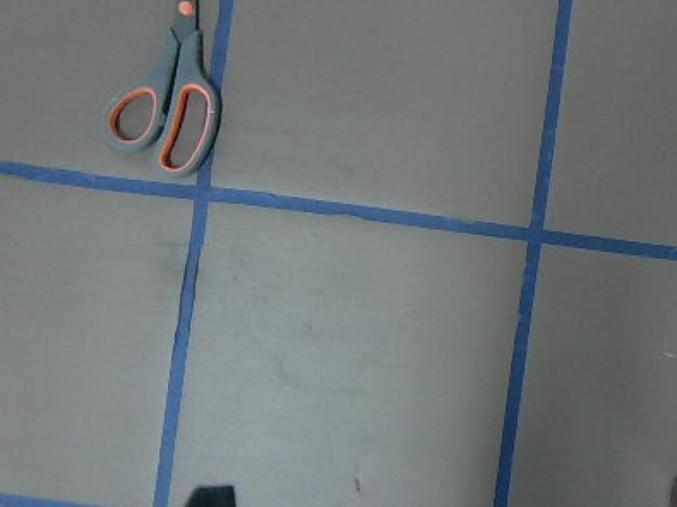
Input: What's the z-distance of the point at column 448, row 83 from the camera? No need to be exact.
Output: 22 in, roughly.
Input: How far from the point at column 139, row 4 is the point at column 482, row 259? No need to be exact.
Output: Somewhere around 12 in.
Input: Tell me how far it is between the point at column 208, row 5 and the point at column 240, row 214. No need to be exact.
Output: About 6 in apart.
Input: Depth of the point at column 573, row 322 from the viewer? No need to be exact.
Output: It's 22 in away.
Input: In this picture, how far from the camera is the point at column 139, row 4? No need to be exact.
Output: Somewhere near 23 in.
Input: Checking: how far is the point at column 482, row 259 from my camera right now? No need to be exact.
Output: It's about 22 in away.
Input: Let me know the depth of the point at column 208, row 5. No need to be exact.
Output: The point at column 208, row 5 sits about 23 in away.
